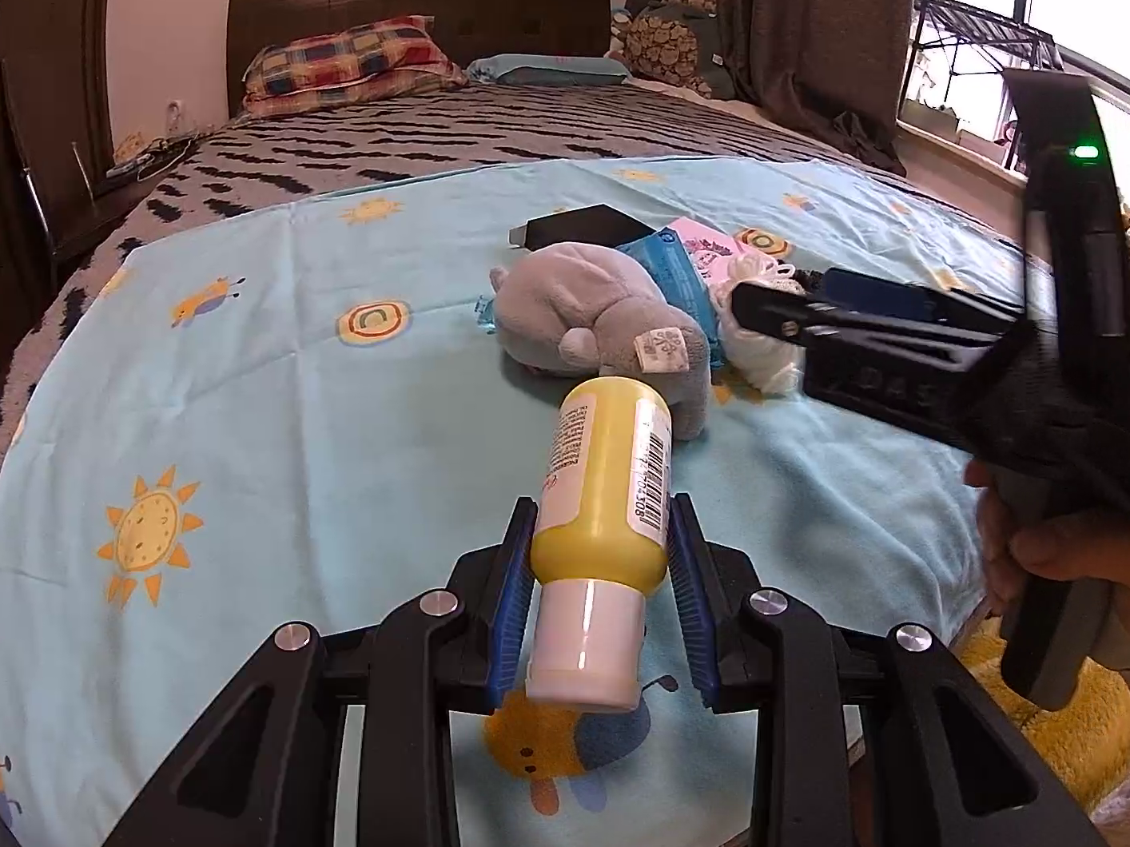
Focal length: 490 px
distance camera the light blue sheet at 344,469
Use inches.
About 6.7in from the camera.
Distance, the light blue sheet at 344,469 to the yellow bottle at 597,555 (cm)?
Somewhere around 12.6cm.
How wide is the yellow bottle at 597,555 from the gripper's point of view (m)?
Approximately 0.027m.
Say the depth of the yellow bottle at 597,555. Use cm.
Depth: 9.3cm.
